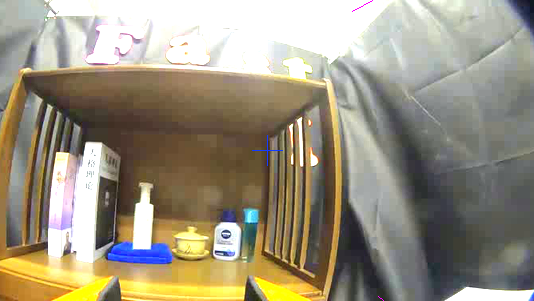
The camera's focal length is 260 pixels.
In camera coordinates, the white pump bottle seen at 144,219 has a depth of 51 centimetres.
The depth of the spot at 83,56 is 95 centimetres.
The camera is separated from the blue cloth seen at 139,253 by 44 centimetres.
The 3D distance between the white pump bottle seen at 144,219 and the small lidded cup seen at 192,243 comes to 12 centimetres.
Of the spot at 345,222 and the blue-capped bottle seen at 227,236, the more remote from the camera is the spot at 345,222.
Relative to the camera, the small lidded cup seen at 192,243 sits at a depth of 51 centimetres.
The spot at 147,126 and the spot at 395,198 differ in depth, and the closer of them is the spot at 147,126.
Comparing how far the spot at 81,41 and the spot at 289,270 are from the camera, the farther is the spot at 81,41.
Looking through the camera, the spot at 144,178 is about 63 centimetres away.
